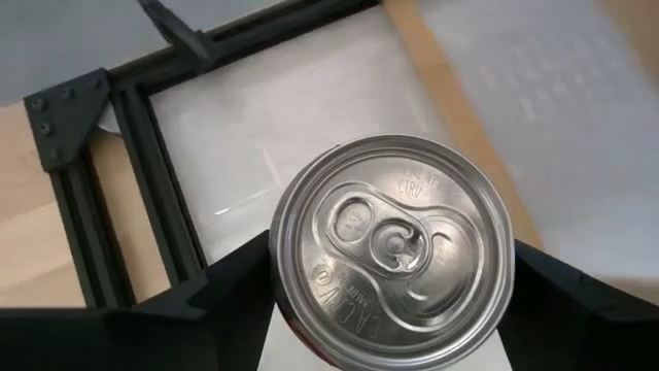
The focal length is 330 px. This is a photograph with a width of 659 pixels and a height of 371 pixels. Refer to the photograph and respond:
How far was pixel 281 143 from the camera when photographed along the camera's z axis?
25.9cm

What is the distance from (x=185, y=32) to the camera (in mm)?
236

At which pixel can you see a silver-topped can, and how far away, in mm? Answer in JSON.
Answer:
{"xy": [391, 247], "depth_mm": 87}

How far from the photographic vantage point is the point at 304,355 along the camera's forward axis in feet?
0.76

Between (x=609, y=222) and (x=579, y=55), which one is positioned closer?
(x=609, y=222)

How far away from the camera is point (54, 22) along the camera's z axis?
282 millimetres

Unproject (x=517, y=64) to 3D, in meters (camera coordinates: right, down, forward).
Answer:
(0.148, -0.100, 0.264)

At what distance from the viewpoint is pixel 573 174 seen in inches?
9.70

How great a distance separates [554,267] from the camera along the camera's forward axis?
0.08 m

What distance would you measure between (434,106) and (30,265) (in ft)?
1.04

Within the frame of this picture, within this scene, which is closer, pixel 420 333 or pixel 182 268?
pixel 420 333

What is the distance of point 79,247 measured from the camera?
0.23m

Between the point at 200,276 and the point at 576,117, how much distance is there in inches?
11.50

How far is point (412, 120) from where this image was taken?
10.12 inches

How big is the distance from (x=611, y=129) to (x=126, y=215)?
0.37 m

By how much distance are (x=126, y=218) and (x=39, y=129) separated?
86mm

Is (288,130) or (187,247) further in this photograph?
(288,130)

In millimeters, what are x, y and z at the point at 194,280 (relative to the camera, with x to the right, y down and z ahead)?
(-29, 19, 71)
